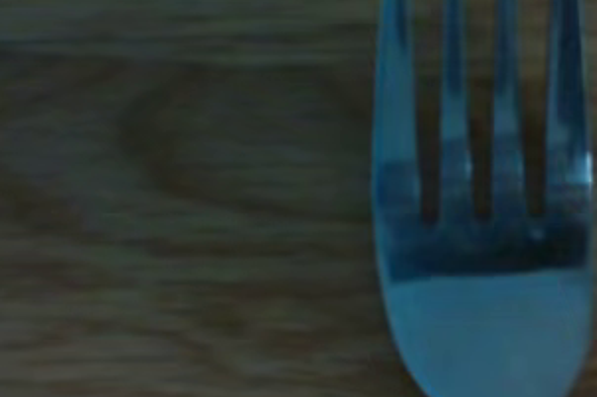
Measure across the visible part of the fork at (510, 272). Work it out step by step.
Real size: about 2.7 cm
Opposite edges: (380, 277), (593, 270)
Size in the image = sqrt((593 - 380)^2 + (277 - 270)^2) = 213 px
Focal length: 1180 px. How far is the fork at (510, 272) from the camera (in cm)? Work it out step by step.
Distance = focal length * real size / size in the image = 1180 * 2.7 / 213 = 15.0 cm
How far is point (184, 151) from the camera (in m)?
0.156
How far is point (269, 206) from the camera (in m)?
0.155
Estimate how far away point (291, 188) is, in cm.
15.5
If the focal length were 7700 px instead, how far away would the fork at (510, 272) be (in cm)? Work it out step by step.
Distance = focal length * real size / size in the image = 7700 * 2.7 / 213 = 97.6 cm
